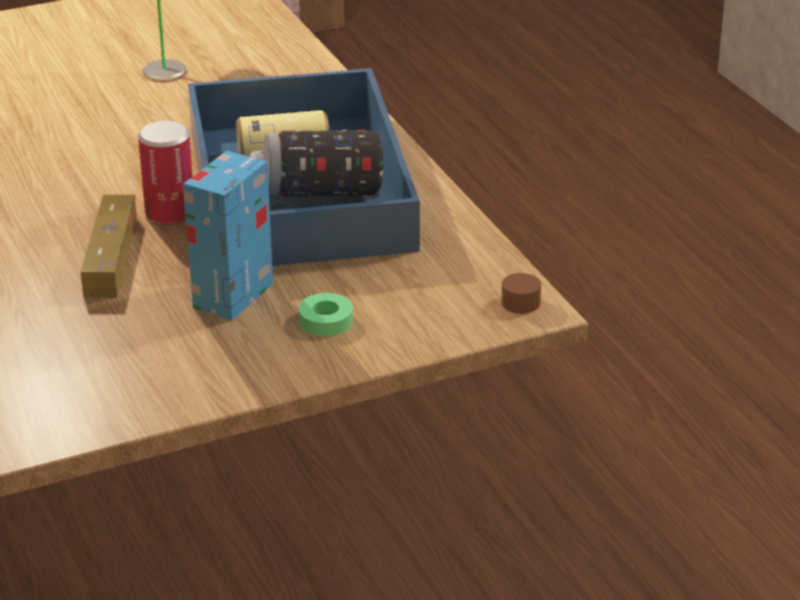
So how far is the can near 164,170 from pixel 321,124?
25 centimetres.

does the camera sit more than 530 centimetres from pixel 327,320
No.

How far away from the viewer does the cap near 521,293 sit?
226 centimetres.

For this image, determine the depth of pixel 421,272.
236 centimetres.

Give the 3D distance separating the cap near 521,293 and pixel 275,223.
32 centimetres.

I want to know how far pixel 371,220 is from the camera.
236 centimetres.

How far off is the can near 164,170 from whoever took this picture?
241 centimetres.

